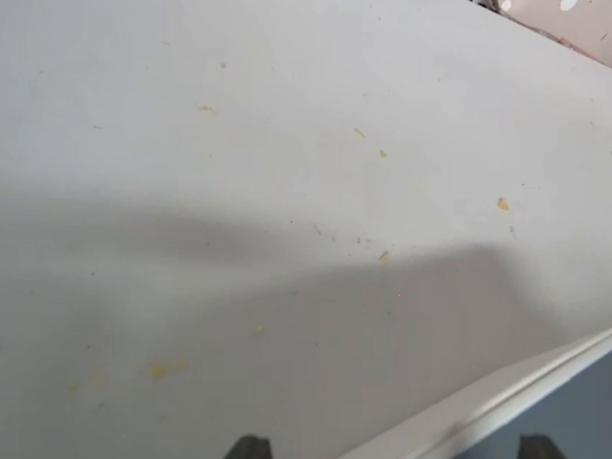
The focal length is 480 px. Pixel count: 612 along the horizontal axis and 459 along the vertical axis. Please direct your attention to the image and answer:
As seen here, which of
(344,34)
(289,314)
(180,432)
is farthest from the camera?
(344,34)

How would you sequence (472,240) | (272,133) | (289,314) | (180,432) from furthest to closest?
(472,240) > (272,133) > (289,314) > (180,432)

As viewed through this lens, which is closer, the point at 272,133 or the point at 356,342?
the point at 356,342

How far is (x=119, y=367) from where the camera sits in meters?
0.147

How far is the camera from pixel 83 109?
173 millimetres

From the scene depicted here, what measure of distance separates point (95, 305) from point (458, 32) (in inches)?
9.86

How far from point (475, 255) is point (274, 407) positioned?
4.46 inches

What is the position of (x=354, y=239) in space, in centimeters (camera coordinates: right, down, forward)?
(2.1, 0.3, 19.5)

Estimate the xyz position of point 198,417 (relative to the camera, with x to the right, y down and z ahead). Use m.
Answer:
(-0.028, 0.049, 0.150)

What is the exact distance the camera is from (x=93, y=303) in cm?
15.2

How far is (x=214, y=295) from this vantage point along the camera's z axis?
165 millimetres

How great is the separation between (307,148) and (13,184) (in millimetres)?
98

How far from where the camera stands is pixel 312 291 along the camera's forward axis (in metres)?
0.178

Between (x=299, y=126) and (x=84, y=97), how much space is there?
77mm

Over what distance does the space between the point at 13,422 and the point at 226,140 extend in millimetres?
100

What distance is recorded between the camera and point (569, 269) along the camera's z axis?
242 millimetres

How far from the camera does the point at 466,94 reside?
26.7 centimetres

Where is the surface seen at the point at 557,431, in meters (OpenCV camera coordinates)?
(0.065, 0.049, 0.119)

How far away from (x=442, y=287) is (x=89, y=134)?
5.56 inches

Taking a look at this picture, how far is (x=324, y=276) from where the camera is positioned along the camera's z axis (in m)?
0.183

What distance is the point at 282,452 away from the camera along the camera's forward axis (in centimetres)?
15.4

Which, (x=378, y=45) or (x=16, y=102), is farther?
(x=378, y=45)
